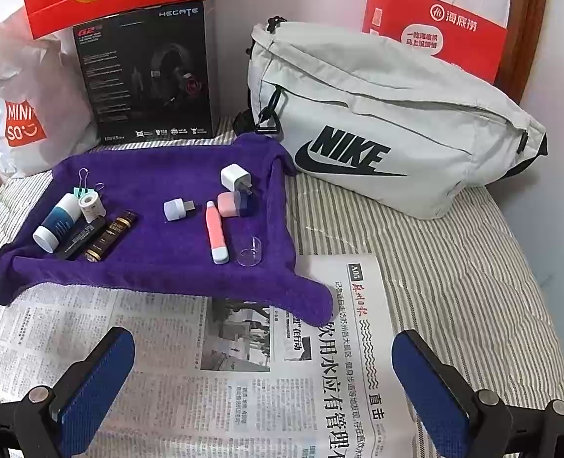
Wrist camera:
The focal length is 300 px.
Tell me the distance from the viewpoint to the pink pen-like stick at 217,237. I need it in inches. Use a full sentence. The estimated depth of the pink pen-like stick at 217,237 from the camera is 12.3 in.
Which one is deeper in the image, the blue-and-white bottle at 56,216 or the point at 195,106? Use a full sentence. Of the pair the point at 195,106 and the blue-and-white bottle at 56,216, the one farther out is the point at 195,106.
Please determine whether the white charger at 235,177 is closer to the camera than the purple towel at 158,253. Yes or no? No.
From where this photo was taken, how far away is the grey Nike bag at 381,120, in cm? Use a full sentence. Seen from the camera, the grey Nike bag at 381,120 lies at a depth of 32.2 cm.
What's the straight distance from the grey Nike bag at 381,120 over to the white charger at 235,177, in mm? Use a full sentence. The distance from the grey Nike bag at 381,120 to the white charger at 235,177 is 186 mm.
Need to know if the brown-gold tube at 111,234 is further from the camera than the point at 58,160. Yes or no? No.
